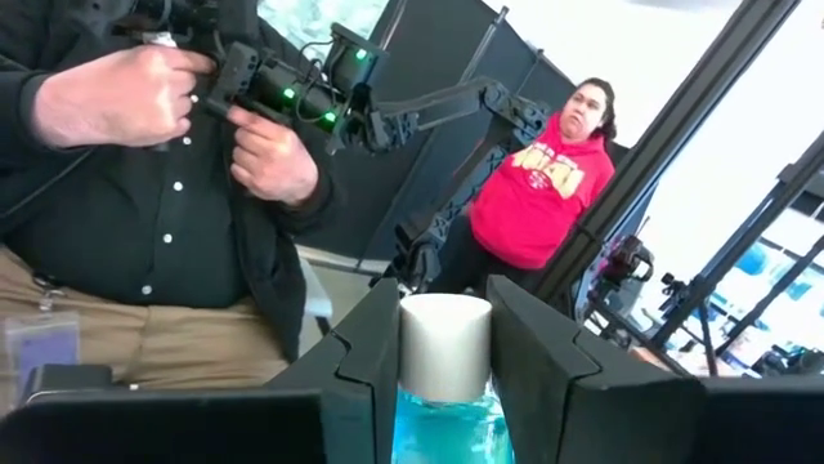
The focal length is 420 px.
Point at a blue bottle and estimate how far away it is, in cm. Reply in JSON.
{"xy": [447, 432], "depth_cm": 9.5}
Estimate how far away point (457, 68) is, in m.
2.40
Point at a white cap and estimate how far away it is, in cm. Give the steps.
Location: (444, 320)
Endpoints: (444, 401), (446, 294)
Span in the image = sqrt((446 - 444)^2 + (401 - 294)^2) = 107 px
Physical span: about 2.4 cm
Depth = focal length * physical span / span in the image = 420 * 2.4 / 107 = 9.4 cm
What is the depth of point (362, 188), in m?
2.45
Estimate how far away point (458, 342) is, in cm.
9.2
